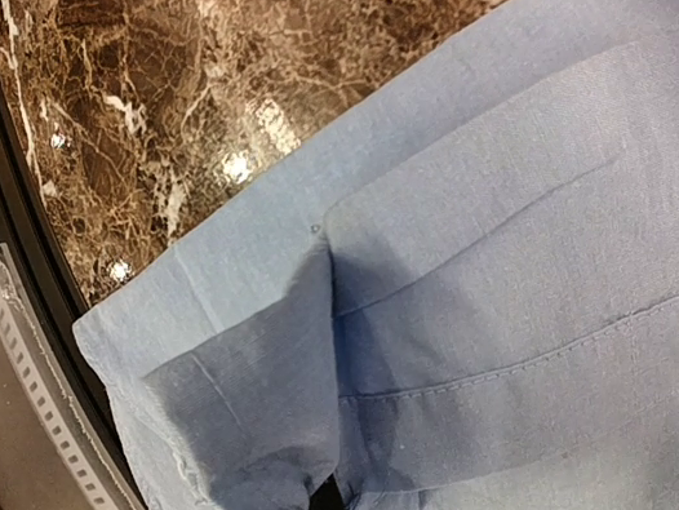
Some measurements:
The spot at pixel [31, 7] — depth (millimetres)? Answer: 175 millimetres
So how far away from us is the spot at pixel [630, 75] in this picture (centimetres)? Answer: 7.8 centimetres
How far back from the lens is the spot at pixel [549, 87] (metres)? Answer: 0.086 metres
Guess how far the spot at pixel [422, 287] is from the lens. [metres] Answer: 0.103 metres
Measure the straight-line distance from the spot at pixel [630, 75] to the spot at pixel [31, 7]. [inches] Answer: 10.7 inches
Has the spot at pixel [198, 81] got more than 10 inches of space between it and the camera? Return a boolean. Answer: false
